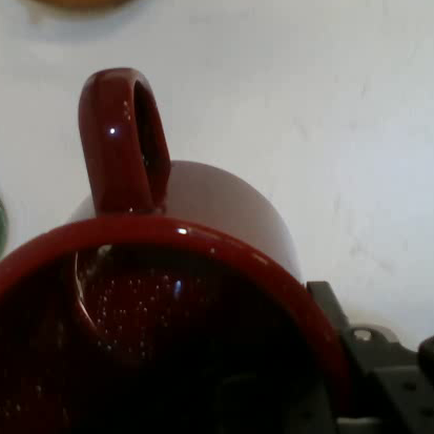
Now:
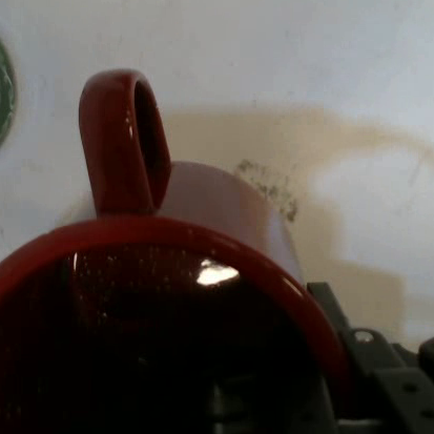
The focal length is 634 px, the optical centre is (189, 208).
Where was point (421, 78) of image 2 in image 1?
[255, 140]
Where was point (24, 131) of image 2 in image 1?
[16, 241]
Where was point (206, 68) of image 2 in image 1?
hidden
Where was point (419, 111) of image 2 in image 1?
[260, 161]
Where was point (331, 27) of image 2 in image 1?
[193, 125]
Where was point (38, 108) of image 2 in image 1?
[22, 223]
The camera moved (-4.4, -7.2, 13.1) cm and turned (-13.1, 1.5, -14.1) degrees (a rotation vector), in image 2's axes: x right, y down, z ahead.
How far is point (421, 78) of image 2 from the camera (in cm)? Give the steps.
Same point in image 1: (255, 140)
Lens distortion: small
With the camera's turn undone = (255, 140) rotated by (13.1, -1.5, 14.1) degrees = (275, 6)
Disparity in x = 275 − 421 = -146 px
Pixels from centre = 275 − 189 = 86 px
Depth = (focal length × move right − pixels from centre × move ahead) / disparity = (634 × (-4.4) − 86 × 13.1) / (-146) = (-2789.6 − 1126.6) / (-146) = -3916.2 / (-146) = 26.8 cm
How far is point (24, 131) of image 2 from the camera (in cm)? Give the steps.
Same point in image 1: (16, 241)
Lens distortion: small
With the camera's turn undone = (16, 241) rotated by (13.1, -1.5, 14.1) degrees = (9, 49)
Disparity in y = 49 − 131 = -82 px
Pixels from centre = 49 − 208 = -159 px
Depth = (focal length × move down − pixels from centre × move ahead) / disparity = (634 × (-7.2) − (-159) × 13.1) / (-82) = (-4564.8 − (-2082.9)) / (-82) = -2481.9 / (-82) = 30.3 cm
